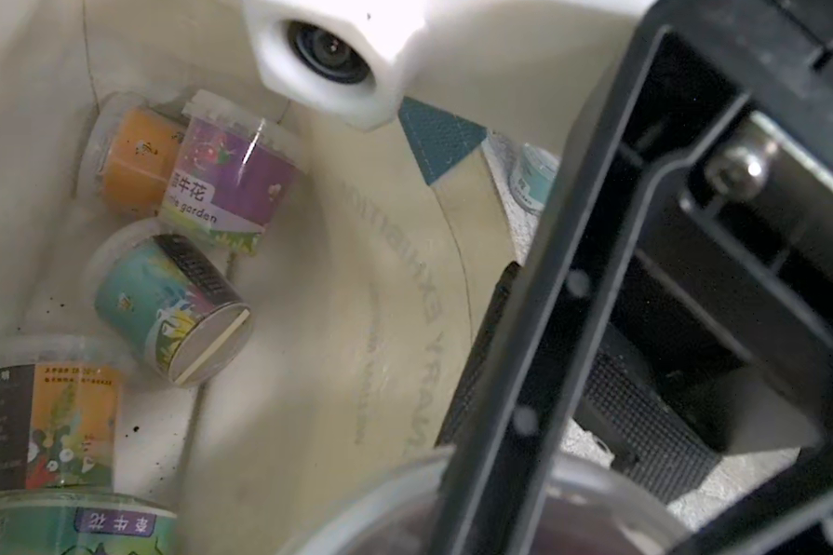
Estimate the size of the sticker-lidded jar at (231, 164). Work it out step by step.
Actual size: about 7.8 cm
Edge pixels: (197, 239), (255, 115)
Size in the image = sqrt((255 - 197)^2 + (239 - 115)^2) = 137 px
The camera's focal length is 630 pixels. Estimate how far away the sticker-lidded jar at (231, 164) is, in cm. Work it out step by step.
Depth = focal length * actual size / size in the image = 630 * 7.8 / 137 = 35.9 cm
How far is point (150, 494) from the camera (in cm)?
33.0
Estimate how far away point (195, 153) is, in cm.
35.6
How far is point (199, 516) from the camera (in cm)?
33.1
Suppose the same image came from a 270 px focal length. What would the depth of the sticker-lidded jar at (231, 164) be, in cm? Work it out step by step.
Depth = focal length * actual size / size in the image = 270 * 7.8 / 137 = 15.4 cm
